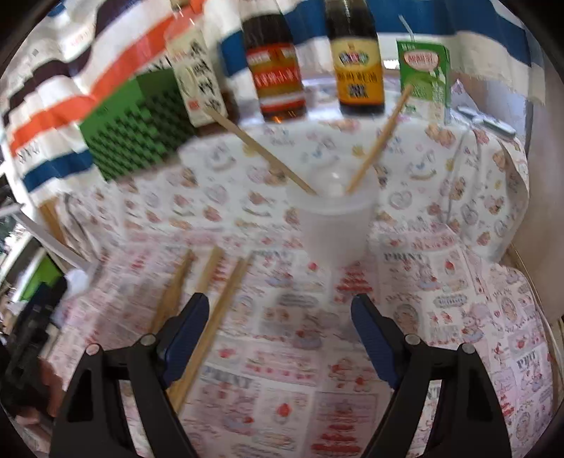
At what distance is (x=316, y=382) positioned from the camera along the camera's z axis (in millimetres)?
154

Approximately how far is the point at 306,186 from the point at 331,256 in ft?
0.27

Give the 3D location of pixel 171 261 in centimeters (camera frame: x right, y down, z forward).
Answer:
(-17.3, 3.8, 31.1)

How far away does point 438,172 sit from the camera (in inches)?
8.48

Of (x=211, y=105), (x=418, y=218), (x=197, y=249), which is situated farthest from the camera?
(x=197, y=249)

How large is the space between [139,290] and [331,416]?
305 mm

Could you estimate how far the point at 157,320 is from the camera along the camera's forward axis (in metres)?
0.23

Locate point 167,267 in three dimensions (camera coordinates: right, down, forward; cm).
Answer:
(-17.6, 4.6, 30.3)

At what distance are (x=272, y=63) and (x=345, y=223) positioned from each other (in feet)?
0.66

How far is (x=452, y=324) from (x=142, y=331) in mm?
360

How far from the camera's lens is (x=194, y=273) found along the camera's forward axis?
28.3 centimetres

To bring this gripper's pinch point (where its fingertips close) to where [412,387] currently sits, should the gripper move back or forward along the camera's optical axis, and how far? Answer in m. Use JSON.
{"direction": "back", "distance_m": 0.083}

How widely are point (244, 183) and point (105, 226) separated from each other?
1.346 feet

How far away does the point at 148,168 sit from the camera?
11.11 inches

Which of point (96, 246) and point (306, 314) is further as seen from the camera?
point (96, 246)

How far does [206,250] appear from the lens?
0.32 m

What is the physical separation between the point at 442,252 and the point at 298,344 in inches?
8.30

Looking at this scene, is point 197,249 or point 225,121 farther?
point 197,249

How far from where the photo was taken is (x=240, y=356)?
185mm

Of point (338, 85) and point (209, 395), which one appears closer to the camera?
point (209, 395)

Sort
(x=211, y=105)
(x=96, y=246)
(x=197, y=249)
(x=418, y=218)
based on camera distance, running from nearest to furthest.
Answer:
(x=211, y=105), (x=418, y=218), (x=197, y=249), (x=96, y=246)

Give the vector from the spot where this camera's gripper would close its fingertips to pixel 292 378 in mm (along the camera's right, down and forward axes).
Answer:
(9, 87, 32)

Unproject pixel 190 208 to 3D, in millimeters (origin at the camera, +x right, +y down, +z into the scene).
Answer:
(-147, -49, 331)

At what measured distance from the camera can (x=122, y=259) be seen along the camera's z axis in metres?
0.35

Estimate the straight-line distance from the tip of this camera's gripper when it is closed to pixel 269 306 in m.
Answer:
0.10

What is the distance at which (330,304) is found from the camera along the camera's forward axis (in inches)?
8.37

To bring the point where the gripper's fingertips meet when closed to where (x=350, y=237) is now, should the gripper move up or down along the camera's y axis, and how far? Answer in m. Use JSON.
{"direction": "up", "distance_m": 0.037}
